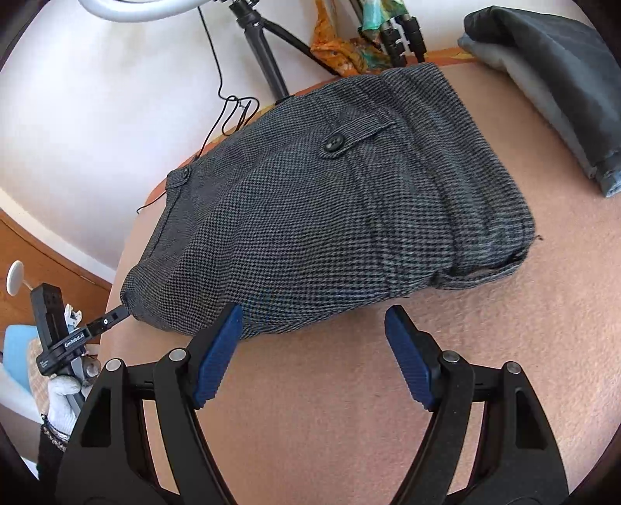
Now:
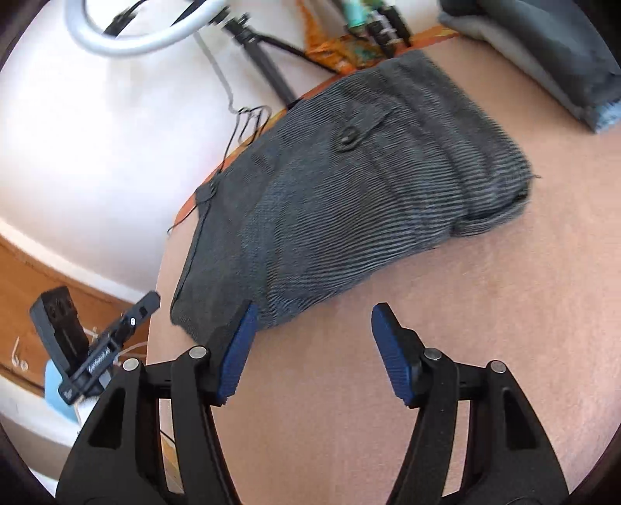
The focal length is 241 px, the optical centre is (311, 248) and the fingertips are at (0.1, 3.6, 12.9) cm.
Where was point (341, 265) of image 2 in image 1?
[297, 299]
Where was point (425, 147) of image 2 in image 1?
[416, 177]
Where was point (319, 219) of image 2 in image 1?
[281, 233]
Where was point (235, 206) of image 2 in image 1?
[202, 199]
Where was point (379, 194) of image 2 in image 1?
[354, 225]
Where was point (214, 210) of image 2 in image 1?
[184, 199]
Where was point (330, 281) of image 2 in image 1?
[283, 313]
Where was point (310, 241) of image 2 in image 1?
[266, 256]
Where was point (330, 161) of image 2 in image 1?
[308, 166]
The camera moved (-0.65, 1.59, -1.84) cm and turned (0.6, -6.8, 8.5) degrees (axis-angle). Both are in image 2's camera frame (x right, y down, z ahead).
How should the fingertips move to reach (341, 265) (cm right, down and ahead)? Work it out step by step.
Same point in image 1: (297, 299)
Lens distortion: small
With the camera's turn undone = (297, 299) rotated by (-0.6, 6.8, -8.5) degrees = (333, 301)
Disparity in y = 301 - 265 = 36 px
Pixels from centre = 301 - 248 = 53 px
Depth = (focal length * move down - pixels from centre * move ahead) / disparity = (241 * 1.59 - 53 * (-1.84)) / 36 = (383.19 - (-97.52)) / 36 = 480.71 / 36 = 13.4 cm
Right of the camera = (x - centre x) * depth / focal length = (341 - 311) * 13.4 / 241 = 1.7 cm
Down from the camera = (y - centre y) * depth / focal length = (265 - 248) * 13.4 / 241 = 0.9 cm
Offset = (right, down, depth) - fingertips = (1.7, 0.9, 13.4) - (0.1, 3.6, 12.9) = (1.6, -2.7, 0.5) cm
If I closed now, would that point be between the fingertips? no
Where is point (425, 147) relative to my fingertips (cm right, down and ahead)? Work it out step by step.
Same point in image 1: (416, 177)
Lens distortion: too large to triangulate
Estimated depth ≈ 11.6 cm
Right of the camera ≈ 6.4 cm
Down from the camera ≈ -5.7 cm
Offset = (right, down, depth) - fingertips = (6.4, -5.7, 11.6) - (0.1, 3.6, 12.9) = (6.3, -9.3, -1.3) cm
If I closed now, would that point be between the fingertips? no
